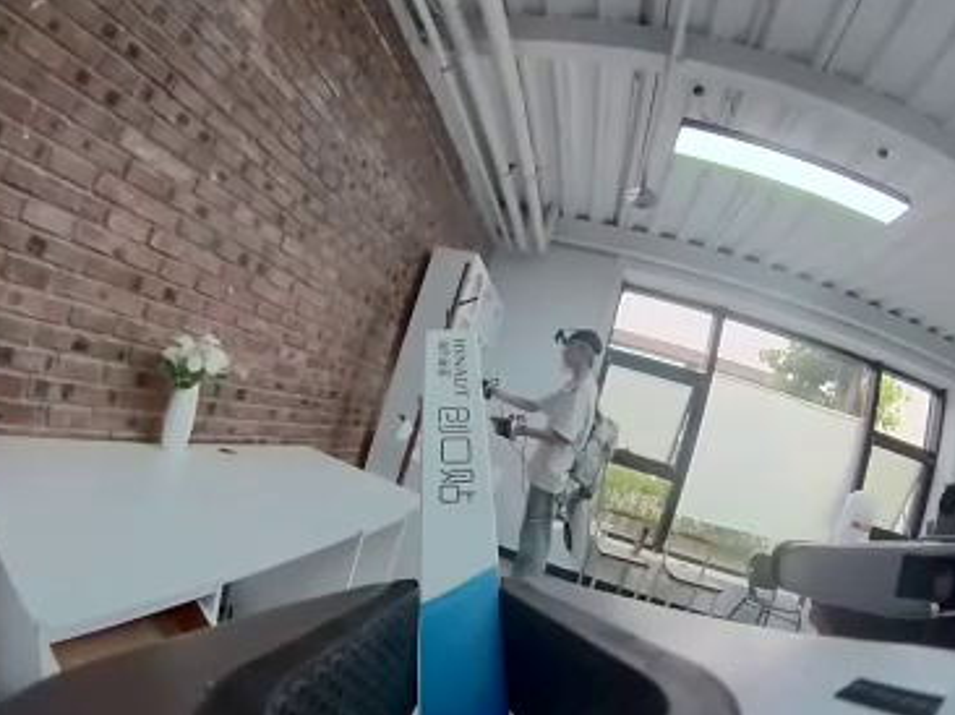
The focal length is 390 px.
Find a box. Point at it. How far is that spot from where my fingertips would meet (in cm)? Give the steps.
Where the fingertips would meet: pixel (484, 570), depth: about 11.0 cm
Box: pixel (455, 531), depth: about 10.5 cm
Forward = object depth - fingertip depth = 10.5 - 11.0 = -0.5 cm
Right of the fingertips: about -0.8 cm
Down from the fingertips: about -1.4 cm
Distance = sqrt(forward^2 + right^2 + down^2) = sqrt((-0.5)^2 + (-0.8)^2 + (-1.4)^2) = 1.7 cm
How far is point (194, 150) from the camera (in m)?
0.81
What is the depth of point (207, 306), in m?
1.01
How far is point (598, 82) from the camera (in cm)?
175.3
